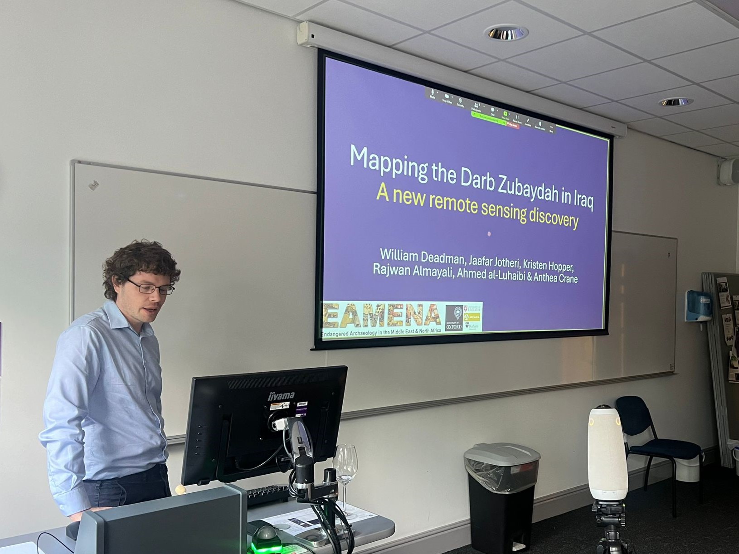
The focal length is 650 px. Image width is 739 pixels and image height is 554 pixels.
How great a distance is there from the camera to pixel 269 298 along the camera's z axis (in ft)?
10.2

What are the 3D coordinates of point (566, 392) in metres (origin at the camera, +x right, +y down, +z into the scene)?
(1.43, 0.84, 4.71)

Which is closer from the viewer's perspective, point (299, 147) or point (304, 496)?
point (304, 496)

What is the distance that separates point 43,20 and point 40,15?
0.02 metres

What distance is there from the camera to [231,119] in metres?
2.99

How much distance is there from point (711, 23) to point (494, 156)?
1.39 meters

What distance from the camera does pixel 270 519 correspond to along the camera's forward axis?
2129 mm

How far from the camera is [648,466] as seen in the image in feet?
17.1

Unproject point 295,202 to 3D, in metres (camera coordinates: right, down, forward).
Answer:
(-0.36, -0.36, 3.20)

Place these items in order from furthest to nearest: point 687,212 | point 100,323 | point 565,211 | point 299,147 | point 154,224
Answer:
1. point 687,212
2. point 565,211
3. point 299,147
4. point 154,224
5. point 100,323

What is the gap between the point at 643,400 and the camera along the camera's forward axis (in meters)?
5.39

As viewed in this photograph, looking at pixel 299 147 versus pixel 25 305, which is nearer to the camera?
pixel 25 305

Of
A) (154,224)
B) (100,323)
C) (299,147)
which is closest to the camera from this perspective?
(100,323)

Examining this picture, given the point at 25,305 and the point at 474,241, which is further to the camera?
the point at 474,241

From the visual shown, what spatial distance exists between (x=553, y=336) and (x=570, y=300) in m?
0.33

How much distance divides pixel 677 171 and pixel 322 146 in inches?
150

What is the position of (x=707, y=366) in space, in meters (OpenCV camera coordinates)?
(3.18, 0.84, 6.12)

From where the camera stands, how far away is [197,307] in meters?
2.85

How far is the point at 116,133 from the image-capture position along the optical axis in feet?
8.67

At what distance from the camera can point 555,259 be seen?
457 centimetres

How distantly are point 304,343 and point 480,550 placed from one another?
70.2 inches

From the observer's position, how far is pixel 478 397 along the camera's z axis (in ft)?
13.3

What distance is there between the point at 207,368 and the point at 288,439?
1.07 m
